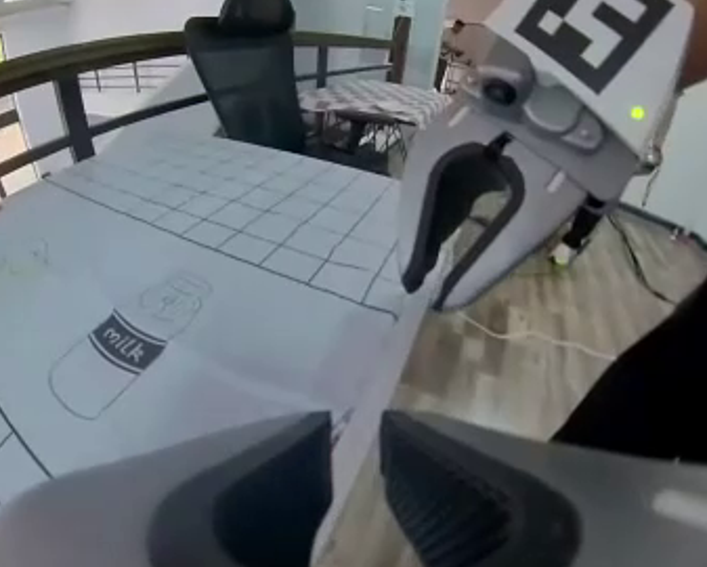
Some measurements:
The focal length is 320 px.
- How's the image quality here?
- It's reasonably well lit but a bit soft, with fine detail blurred.
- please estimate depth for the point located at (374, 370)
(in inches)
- From the lens, the point located at (374, 370) is about 11.0 inches away.
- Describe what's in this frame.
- Gripper jaws in the foreground face a white surface with a grid and a milk bottle drawn on it, with a second gripper carrying a black-and-white marker at upper right and an office chair and railing behind.
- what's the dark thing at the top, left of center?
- a black office chair
